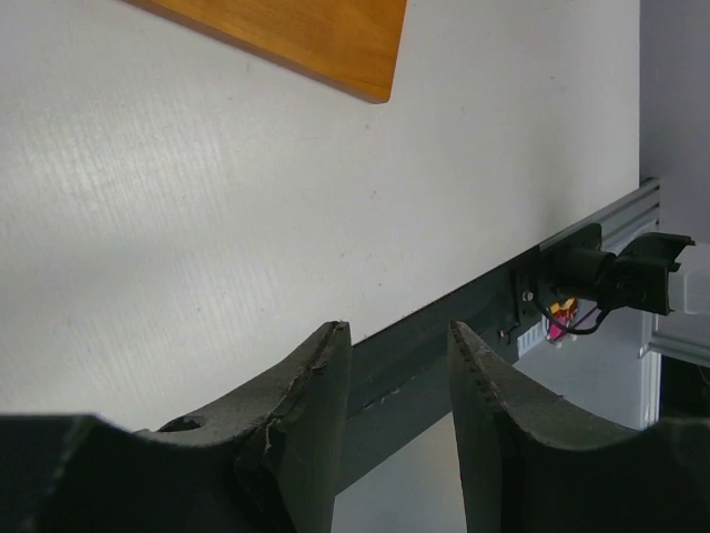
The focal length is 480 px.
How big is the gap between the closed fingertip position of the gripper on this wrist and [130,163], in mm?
222

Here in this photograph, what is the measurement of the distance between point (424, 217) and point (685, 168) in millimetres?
533

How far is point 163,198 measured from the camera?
1.016ft

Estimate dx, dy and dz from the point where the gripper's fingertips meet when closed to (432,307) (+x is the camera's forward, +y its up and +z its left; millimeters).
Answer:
(317, -19, -62)

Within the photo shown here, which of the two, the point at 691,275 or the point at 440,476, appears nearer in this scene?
the point at 691,275

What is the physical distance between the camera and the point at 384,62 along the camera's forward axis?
1.198 ft

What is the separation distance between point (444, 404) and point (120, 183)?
36.5cm

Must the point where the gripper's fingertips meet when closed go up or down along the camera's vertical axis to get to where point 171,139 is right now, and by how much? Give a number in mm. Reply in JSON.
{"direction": "up", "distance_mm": 98}

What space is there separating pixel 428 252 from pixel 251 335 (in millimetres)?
183

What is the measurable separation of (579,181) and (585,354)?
0.258 metres

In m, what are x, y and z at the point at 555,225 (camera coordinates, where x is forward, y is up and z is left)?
(0.573, 0.050, -0.247)

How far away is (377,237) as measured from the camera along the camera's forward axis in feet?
1.354

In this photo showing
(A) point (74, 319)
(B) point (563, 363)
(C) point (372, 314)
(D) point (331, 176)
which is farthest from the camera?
(B) point (563, 363)

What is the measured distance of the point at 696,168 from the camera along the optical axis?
0.691 m

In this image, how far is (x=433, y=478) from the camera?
509 millimetres

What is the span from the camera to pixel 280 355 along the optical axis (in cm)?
37.5

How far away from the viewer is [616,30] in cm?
58.7

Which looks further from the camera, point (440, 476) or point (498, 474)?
point (440, 476)

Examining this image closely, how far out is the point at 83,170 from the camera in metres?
0.283

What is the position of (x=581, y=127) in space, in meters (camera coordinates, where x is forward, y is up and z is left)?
(0.575, 0.174, -0.283)

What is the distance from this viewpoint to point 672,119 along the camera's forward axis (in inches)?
27.18

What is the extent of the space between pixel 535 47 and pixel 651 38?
1.037ft

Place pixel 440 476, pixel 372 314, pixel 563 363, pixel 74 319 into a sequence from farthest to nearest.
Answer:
pixel 563 363
pixel 440 476
pixel 372 314
pixel 74 319

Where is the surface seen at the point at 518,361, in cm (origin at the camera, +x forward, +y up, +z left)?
(57.3, -11.7, -20.1)

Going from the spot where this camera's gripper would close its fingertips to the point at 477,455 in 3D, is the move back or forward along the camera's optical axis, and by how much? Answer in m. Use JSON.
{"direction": "back", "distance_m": 0.061}

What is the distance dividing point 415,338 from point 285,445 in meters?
0.396
